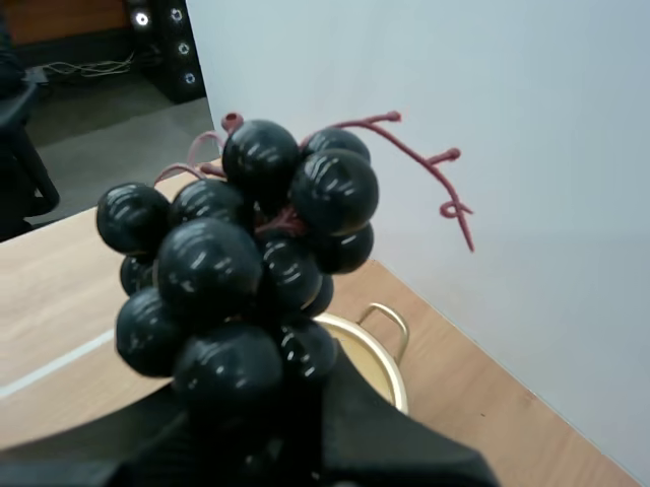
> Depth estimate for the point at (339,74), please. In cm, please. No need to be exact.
41 cm
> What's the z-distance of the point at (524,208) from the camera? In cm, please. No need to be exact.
32 cm
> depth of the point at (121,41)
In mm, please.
2149 mm
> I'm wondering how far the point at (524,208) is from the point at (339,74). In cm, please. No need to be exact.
23 cm
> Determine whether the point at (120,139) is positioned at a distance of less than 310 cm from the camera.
yes
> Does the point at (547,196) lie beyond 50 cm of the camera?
no
